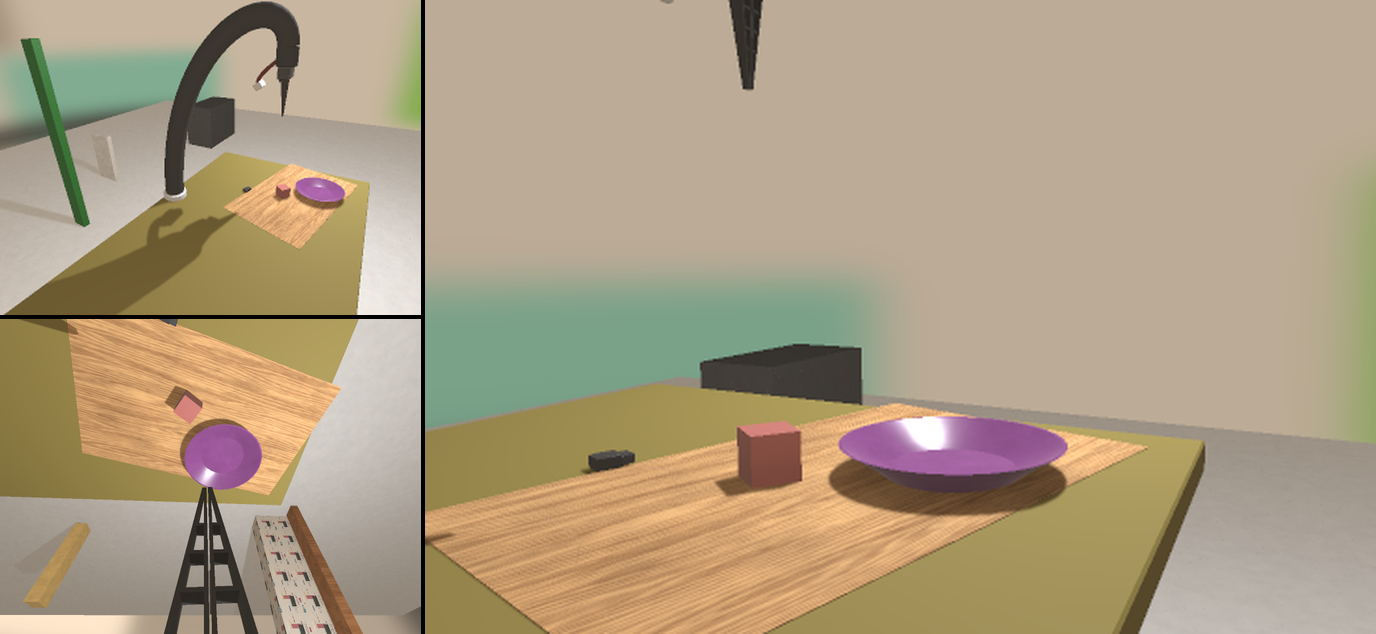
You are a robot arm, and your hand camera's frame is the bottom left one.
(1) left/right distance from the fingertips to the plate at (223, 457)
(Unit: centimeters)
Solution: Right by 4.2cm.
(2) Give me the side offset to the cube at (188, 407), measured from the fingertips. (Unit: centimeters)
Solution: Left by 3.1cm.
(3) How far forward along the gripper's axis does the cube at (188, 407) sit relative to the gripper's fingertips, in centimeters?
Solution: 26.6cm.
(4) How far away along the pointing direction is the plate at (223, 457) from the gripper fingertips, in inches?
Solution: 11.9in.
